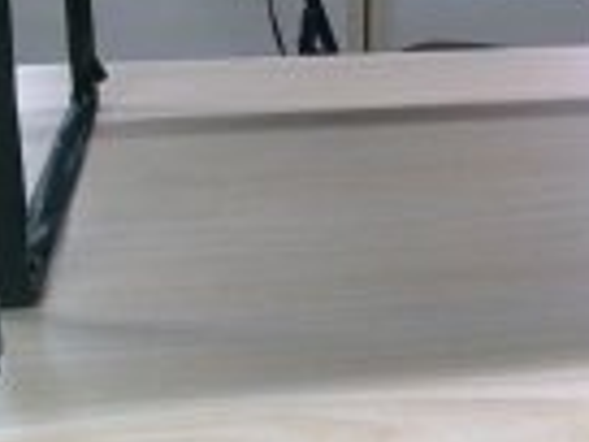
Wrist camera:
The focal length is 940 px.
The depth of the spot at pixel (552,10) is 163 centimetres.
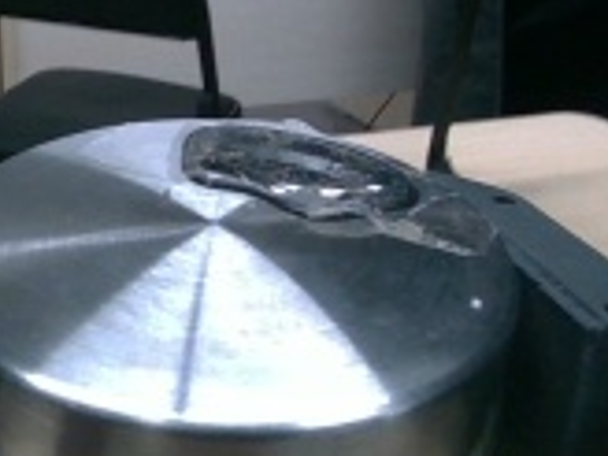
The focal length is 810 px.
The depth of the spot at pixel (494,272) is 8 centimetres.
